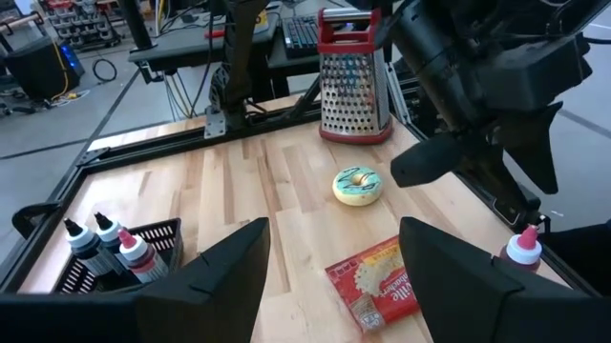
<question>Is the spot at (234, 157) nearer the camera than the spot at (129, 290), or is it the reverse?</question>
<answer>Looks like the spot at (129, 290).</answer>
<question>How far does the spot at (129, 290) sit from the spot at (35, 70)?</question>
<answer>Somewhere around 477.6 centimetres.</answer>
<question>Find which of the spot at (418, 91) and the spot at (48, 290) lies farther from the camera.</question>
<answer>Looks like the spot at (418, 91).</answer>
<question>Please verify whether the lens is less than 10 centimetres from the spot at (495, 61).</question>
<answer>No.</answer>
<question>Where along the depth axis is the spot at (335, 50), counting from the camera?</question>
<answer>Somewhere near 56.2 centimetres.</answer>
<question>What's the distance from my viewpoint to the spot at (35, 70)?</question>
<answer>Close to 372.4 centimetres.</answer>
<question>The spot at (418, 91) is how far from the spot at (234, 157)?</question>
<answer>About 49.3 centimetres, straight-line.</answer>
